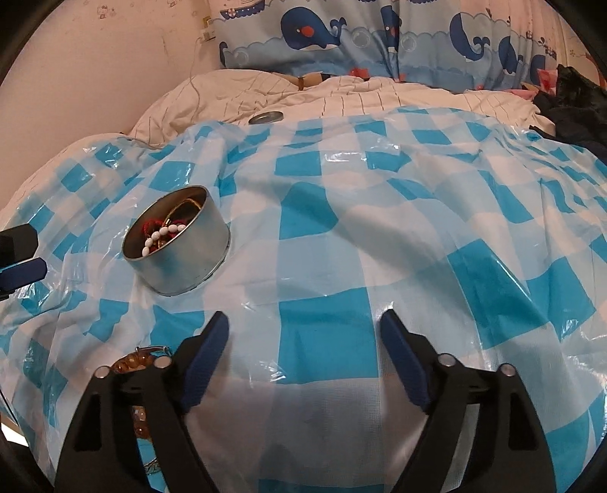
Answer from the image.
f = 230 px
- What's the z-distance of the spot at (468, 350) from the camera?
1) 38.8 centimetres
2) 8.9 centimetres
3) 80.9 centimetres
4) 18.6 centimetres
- 2
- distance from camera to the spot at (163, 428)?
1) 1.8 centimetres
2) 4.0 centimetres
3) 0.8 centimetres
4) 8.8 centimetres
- 2
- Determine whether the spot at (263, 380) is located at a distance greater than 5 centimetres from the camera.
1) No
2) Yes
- 2
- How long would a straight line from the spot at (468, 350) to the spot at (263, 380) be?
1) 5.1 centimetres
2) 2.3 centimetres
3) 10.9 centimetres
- 3
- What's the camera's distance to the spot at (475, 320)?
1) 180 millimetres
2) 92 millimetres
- 2
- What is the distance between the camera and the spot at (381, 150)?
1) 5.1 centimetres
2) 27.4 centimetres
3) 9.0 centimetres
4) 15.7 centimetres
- 2
